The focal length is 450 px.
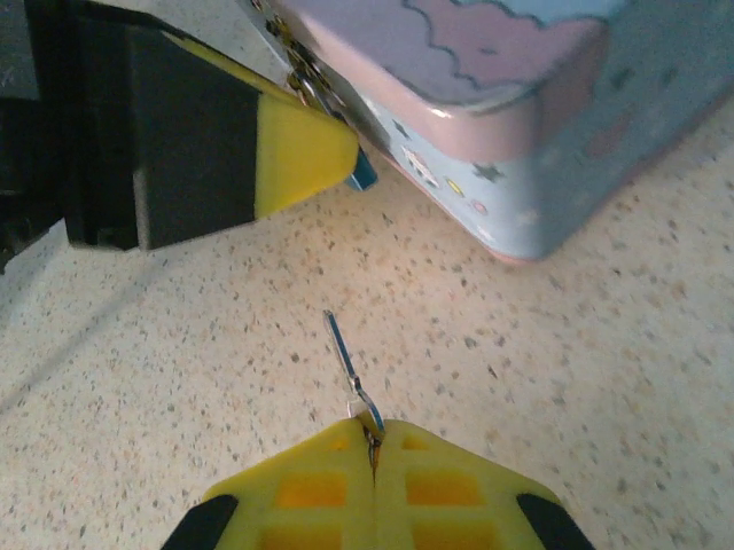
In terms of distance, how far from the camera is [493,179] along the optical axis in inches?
3.61

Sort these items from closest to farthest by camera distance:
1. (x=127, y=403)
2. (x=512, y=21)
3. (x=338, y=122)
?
(x=512, y=21)
(x=338, y=122)
(x=127, y=403)

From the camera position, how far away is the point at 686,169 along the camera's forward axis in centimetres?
13.4

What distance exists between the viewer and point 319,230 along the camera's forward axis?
193 mm

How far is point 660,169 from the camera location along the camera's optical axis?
137 mm

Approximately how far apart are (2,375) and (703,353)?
0.36 metres

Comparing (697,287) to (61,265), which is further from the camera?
(61,265)

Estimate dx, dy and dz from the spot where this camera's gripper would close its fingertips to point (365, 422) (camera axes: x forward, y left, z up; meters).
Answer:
(-0.005, 0.002, 0.006)

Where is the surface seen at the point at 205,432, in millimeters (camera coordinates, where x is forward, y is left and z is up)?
(191, 70, -65)

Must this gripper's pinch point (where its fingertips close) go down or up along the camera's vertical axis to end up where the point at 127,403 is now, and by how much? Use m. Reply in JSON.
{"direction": "down", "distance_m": 0.027}

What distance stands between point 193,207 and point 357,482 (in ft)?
0.30

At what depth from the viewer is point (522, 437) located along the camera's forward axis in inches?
5.26

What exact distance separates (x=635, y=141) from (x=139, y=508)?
232mm

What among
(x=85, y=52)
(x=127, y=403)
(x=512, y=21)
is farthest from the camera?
(x=127, y=403)

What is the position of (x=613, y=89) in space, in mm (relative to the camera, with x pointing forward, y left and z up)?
(83, -46, 35)

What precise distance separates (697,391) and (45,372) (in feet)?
1.02

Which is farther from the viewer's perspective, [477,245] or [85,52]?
[477,245]

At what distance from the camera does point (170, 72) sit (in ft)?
0.37

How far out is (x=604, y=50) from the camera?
0.07 metres

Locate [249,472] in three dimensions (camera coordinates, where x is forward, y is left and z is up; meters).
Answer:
(0.071, 0.019, -0.031)

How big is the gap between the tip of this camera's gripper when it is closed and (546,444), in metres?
0.06

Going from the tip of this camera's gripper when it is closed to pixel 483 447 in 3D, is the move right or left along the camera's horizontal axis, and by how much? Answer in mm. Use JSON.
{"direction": "right", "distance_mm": 34}

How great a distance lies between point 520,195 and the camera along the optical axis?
0.319 ft

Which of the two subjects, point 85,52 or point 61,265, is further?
point 61,265

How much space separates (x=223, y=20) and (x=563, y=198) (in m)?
0.27

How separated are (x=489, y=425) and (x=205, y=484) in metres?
0.12

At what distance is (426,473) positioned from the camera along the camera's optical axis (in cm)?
7.2
